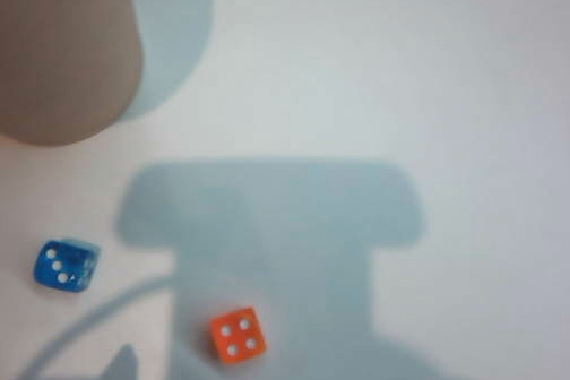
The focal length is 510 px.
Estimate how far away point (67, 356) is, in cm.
14.1
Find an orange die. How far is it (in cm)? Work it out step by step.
Pixel: (238, 336)
Edge pixels: (229, 311), (243, 361)
Size in pixels = sqrt((243 - 229)^2 + (361 - 311)^2) = 52 px
True size ≈ 1.3 cm
Depth = focal length * true size / size in pixels = 510 * 1.3 / 52 = 12.8 cm
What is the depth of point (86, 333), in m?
0.14
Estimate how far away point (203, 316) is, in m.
0.14
